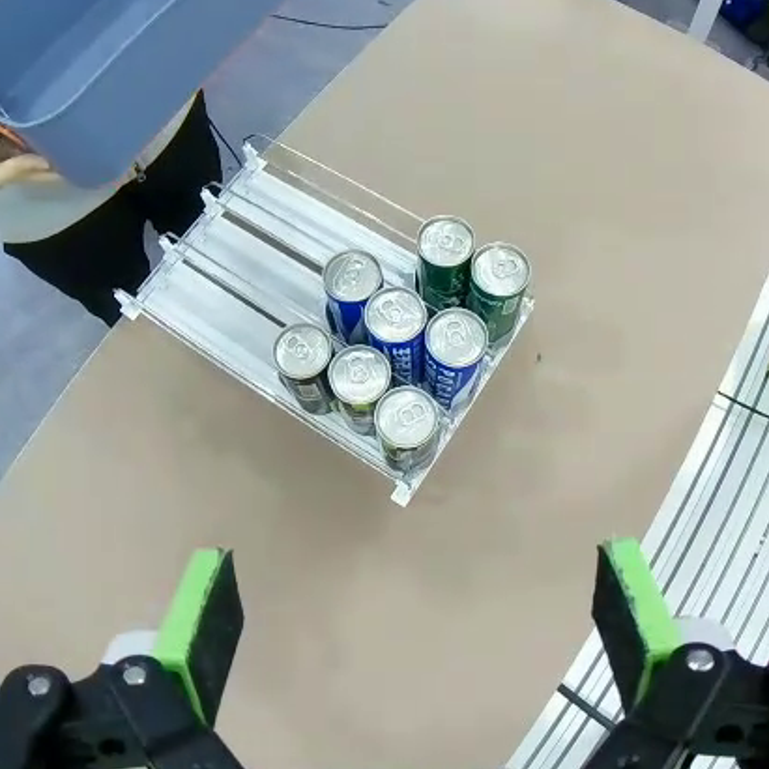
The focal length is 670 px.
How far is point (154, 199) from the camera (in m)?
0.893
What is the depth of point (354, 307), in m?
0.573
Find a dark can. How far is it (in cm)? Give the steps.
Location: (397, 315)
Opposite edges: (369, 336), (421, 336)
Apparent size = 421 - 369 = 52 px
Actual size ≈ 4.3 cm
Distance = focal length * actual size / apparent size = 670 * 4.3 / 52 = 55.4 cm
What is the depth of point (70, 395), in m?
0.673
